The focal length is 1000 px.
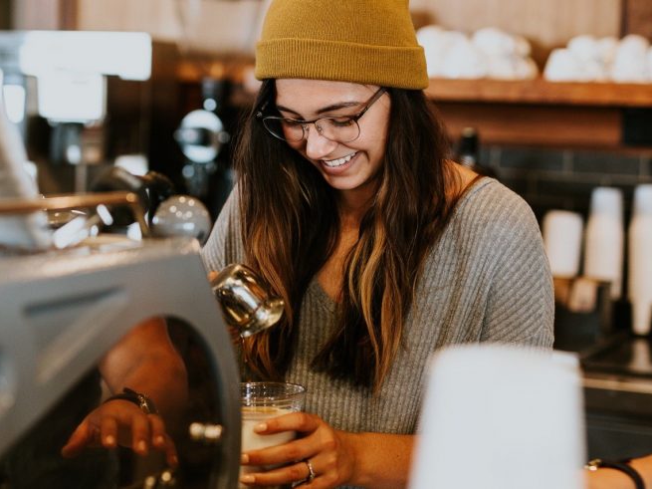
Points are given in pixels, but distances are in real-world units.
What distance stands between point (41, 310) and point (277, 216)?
94 centimetres

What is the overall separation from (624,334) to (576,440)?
2420mm

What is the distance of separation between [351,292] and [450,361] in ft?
2.94

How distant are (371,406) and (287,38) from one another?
56cm

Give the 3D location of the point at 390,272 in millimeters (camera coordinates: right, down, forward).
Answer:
(95, 41, 1464)

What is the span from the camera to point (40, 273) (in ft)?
2.03

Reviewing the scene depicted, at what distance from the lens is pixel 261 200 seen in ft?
5.14

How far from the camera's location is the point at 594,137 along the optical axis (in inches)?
119

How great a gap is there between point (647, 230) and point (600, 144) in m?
0.29

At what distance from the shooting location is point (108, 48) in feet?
10.4

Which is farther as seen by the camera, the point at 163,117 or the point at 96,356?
the point at 163,117

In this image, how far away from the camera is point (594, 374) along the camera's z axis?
96.6 inches

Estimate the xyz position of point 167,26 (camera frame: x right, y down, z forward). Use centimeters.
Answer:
(-55, -75, 345)

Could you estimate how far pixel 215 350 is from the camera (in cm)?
81

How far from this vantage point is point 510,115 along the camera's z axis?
3.11 metres

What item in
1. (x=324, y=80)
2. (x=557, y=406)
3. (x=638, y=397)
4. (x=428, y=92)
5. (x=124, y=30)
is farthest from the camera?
(x=124, y=30)

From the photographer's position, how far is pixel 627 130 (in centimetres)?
295

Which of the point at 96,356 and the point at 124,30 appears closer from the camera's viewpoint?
the point at 96,356

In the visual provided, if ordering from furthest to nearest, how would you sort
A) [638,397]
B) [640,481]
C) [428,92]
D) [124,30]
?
[124,30] → [428,92] → [638,397] → [640,481]

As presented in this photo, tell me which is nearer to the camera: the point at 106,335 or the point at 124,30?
the point at 106,335

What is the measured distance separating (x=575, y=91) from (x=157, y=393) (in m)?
2.19

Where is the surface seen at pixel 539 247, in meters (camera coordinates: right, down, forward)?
(0.30, 0.00, 1.43)

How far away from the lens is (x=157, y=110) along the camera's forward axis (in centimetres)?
330
